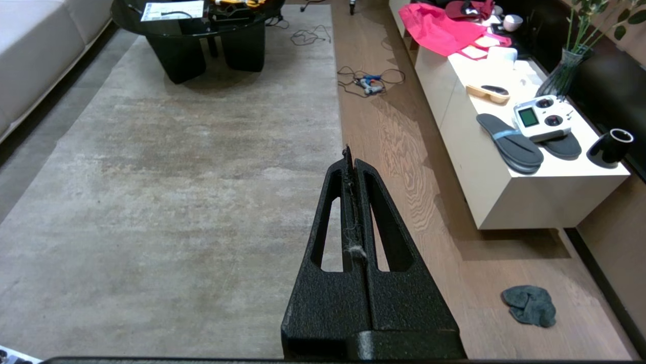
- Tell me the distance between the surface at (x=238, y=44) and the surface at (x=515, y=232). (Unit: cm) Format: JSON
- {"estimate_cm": 176.7}
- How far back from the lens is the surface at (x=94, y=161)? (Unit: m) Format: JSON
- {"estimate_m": 1.554}
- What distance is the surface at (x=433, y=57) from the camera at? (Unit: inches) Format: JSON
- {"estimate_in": 65.2}
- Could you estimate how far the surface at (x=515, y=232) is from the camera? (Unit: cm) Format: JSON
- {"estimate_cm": 133.1}
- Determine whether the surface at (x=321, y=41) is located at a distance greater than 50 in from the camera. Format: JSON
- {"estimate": true}
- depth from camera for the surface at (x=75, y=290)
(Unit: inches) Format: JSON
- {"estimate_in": 45.1}
